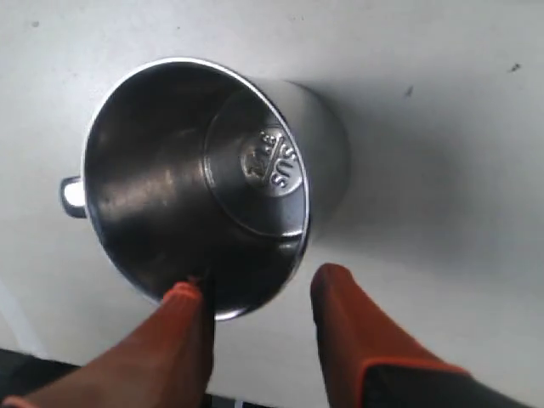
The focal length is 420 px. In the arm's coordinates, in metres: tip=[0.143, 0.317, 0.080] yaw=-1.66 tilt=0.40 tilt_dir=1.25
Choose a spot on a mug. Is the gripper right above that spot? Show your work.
Mug: pixel (195, 178)
Where the gripper would land: (335, 212)
Gap right in the picture ~ -0.066 m
Gap up in the picture ~ 0.011 m
Picture right, in the arm's axes = (cos(yaw), sin(yaw)) = (cos(-1.66), sin(-1.66)) = (-0.089, -0.996)
Picture up, in the arm's axes = (-sin(yaw), cos(yaw)) = (0.996, -0.089)
Move = gap right * picture right + gap up * picture up = -0.066 * (-0.089, -0.996) + 0.011 * (0.996, -0.089) = (0.017, 0.065) m
New position = tip + move = (0.143, 0.317) + (0.017, 0.065) = (0.160, 0.382) m
Length of the move = sqrt(0.017**2 + 0.065**2) = 0.067 m
Lined up (within 0.02 m)? 0.067 >= 0.02, so no
